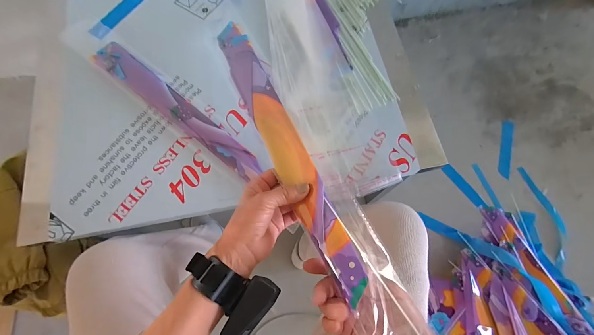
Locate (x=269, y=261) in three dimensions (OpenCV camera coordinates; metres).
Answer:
(-0.085, 0.296, 0.865)

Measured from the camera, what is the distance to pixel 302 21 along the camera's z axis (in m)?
0.613

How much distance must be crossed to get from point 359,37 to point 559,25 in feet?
4.062

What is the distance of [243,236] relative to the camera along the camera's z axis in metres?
0.317

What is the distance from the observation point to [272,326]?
2.704ft

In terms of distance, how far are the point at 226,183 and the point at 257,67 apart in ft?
0.694

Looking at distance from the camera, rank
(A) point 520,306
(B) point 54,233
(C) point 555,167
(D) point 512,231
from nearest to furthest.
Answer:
1. (B) point 54,233
2. (A) point 520,306
3. (D) point 512,231
4. (C) point 555,167

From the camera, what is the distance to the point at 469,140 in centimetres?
105.2

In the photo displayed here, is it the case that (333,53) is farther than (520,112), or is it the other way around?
(520,112)

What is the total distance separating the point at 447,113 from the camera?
3.646 feet

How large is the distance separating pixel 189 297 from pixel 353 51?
551 mm

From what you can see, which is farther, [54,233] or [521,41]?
[521,41]

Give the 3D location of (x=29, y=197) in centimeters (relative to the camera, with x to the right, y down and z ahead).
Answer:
(-48.0, 5.4, 49.4)

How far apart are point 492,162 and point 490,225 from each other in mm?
297

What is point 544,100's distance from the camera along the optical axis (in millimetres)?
1082

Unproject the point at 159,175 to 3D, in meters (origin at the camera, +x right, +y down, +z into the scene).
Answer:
(-0.255, 0.014, 0.513)

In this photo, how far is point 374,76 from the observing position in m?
0.589

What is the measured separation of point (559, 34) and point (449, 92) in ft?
2.089

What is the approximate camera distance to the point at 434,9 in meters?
1.170

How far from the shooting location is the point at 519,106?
3.542 feet

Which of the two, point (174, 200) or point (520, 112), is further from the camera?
point (520, 112)

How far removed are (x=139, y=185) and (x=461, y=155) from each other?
1.077 metres

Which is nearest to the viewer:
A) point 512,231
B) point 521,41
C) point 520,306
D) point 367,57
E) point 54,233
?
point 54,233
